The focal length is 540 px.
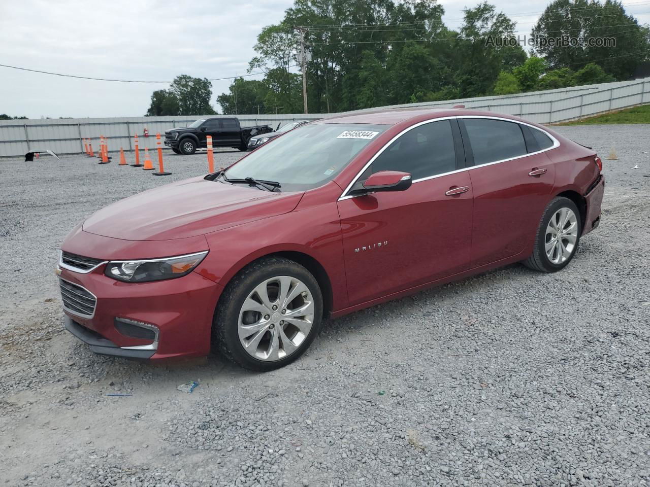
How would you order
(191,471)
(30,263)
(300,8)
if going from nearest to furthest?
(191,471)
(30,263)
(300,8)

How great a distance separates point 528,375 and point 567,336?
0.74 m

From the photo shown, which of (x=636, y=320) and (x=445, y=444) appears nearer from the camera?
(x=445, y=444)

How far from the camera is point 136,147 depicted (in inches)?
740

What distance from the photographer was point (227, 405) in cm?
313

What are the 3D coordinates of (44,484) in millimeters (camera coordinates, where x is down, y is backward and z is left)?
(1118, -2482, 1299)

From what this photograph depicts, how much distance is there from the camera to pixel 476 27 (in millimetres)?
69188

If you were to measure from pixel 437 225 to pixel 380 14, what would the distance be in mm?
73357

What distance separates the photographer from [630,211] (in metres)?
7.84

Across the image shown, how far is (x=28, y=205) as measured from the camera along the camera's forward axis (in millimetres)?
10305

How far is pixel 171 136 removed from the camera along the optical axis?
25.0 meters

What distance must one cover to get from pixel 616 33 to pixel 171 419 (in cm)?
9120

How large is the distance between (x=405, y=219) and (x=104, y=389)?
235cm

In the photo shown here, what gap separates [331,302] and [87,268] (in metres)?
1.60

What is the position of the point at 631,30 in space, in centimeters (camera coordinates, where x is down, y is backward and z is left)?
(-3019, -7600, -4343)

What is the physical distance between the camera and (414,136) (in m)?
4.25

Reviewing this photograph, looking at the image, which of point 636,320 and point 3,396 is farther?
point 636,320

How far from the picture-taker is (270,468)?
2568 millimetres

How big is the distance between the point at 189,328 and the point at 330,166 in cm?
160

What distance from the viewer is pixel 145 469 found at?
8.48ft

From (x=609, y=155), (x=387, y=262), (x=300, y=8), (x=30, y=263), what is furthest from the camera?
(x=300, y=8)

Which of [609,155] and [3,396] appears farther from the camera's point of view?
[609,155]

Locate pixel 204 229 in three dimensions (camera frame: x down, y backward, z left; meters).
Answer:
(-0.09, -3.27, 0.73)
